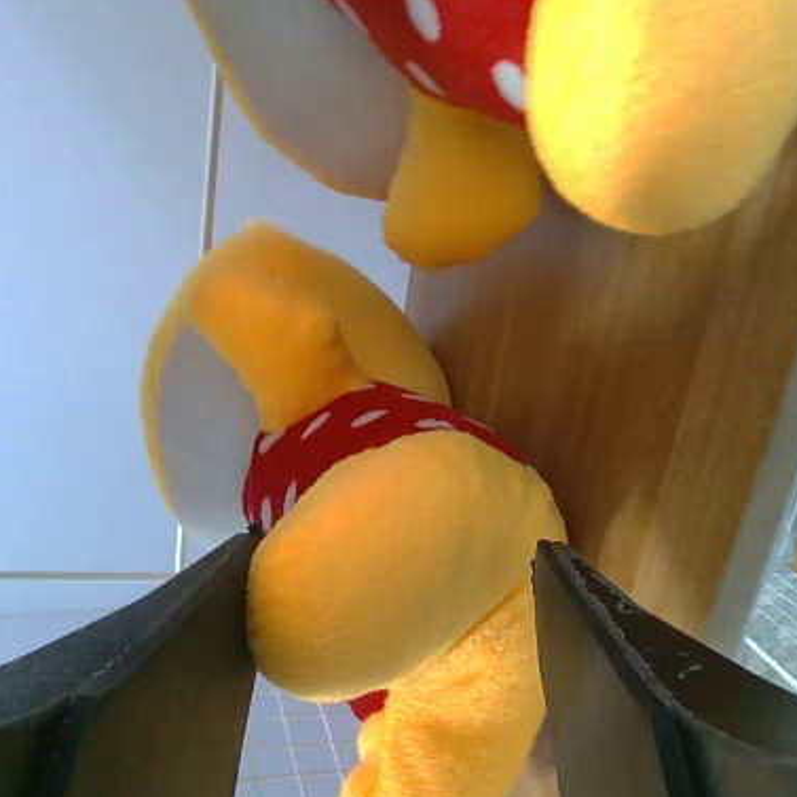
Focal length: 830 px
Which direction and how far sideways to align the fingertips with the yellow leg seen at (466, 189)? right 0.012 metres
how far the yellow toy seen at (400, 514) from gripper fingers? around 0.017 metres
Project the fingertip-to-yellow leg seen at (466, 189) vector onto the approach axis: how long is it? around 0.063 metres
